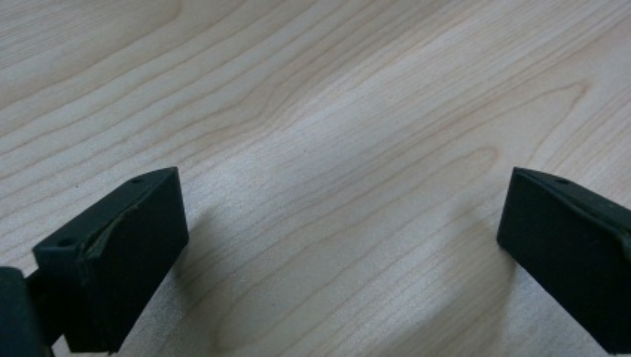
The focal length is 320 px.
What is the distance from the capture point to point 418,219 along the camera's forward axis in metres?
0.110

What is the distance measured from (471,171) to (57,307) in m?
0.123

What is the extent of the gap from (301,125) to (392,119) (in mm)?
36

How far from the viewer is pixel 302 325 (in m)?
0.095

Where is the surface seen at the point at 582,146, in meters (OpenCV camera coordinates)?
(0.105, -0.013, 0.125)

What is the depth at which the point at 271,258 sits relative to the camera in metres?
0.104

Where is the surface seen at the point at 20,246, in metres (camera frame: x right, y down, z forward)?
(-0.096, 0.022, 0.104)

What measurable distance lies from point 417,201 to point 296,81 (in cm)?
6.9

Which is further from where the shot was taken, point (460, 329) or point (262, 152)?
point (262, 152)

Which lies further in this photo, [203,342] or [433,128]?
[433,128]

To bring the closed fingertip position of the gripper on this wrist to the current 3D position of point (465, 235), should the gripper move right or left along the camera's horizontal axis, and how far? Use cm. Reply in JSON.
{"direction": "right", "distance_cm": 4.0}

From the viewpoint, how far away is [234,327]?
95 millimetres

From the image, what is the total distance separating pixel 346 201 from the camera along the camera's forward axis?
0.368ft

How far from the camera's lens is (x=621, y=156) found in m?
0.124

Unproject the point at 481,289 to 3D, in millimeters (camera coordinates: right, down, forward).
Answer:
(52, 35, 101)

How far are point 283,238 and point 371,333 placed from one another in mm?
39

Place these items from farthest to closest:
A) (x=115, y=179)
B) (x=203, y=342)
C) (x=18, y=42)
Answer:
(x=18, y=42) → (x=115, y=179) → (x=203, y=342)

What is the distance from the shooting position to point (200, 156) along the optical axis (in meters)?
0.119

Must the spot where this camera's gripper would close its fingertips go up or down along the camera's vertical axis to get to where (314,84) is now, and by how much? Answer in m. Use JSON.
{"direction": "up", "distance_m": 0.041}

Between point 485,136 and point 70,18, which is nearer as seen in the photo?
point 485,136

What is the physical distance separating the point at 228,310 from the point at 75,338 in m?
0.042

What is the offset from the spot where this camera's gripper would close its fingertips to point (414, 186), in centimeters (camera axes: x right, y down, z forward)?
(2.5, 0.1, 0.4)

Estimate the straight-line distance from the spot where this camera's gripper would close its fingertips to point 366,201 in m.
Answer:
0.010

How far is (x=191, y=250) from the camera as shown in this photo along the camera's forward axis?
0.342ft

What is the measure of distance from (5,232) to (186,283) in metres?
0.065

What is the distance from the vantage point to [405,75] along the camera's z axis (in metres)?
0.138

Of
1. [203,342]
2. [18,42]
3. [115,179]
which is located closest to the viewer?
[203,342]
